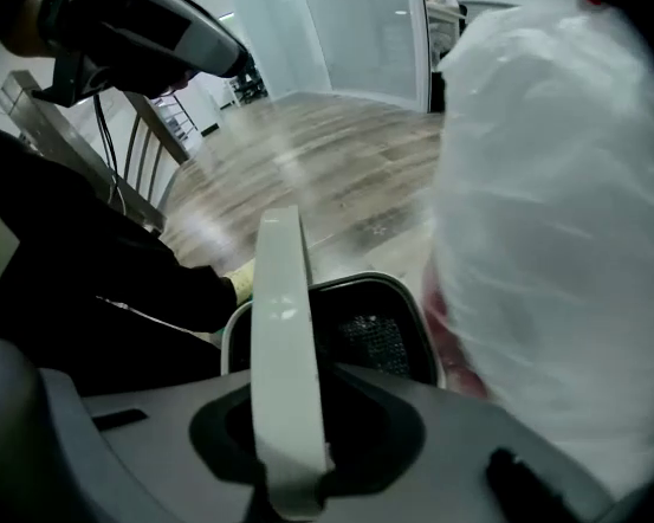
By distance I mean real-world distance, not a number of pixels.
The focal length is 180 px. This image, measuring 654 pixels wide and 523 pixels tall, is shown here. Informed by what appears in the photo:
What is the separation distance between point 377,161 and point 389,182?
6.19 inches

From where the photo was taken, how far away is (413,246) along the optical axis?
452mm

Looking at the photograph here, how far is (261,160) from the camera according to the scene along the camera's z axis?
937 millimetres

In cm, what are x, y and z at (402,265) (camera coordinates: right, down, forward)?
(18.9, 0.9, 43.1)

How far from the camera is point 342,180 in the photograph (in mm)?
656

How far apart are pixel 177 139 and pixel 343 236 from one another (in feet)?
7.848

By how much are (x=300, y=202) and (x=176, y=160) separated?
208.9 centimetres

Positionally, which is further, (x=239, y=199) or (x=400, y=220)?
(x=239, y=199)

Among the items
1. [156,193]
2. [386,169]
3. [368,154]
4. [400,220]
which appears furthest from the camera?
[156,193]

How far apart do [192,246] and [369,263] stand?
29.36 inches

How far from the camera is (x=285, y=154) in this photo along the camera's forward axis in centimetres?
89.9

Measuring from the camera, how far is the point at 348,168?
69.2 centimetres

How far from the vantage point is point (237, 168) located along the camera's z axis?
973mm

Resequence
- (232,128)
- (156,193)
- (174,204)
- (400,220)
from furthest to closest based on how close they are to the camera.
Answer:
(232,128), (156,193), (174,204), (400,220)

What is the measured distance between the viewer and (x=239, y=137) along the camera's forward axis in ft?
4.577

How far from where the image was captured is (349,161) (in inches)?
28.34

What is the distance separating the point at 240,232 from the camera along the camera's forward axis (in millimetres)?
630

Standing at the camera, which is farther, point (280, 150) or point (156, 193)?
point (156, 193)

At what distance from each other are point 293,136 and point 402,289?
1.223 meters

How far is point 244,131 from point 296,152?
1.136 m

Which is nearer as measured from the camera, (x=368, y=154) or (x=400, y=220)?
(x=400, y=220)

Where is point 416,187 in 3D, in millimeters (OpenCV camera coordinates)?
(308, -254, 563)

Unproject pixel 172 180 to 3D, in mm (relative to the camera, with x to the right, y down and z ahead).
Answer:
(-1549, -860, 1367)
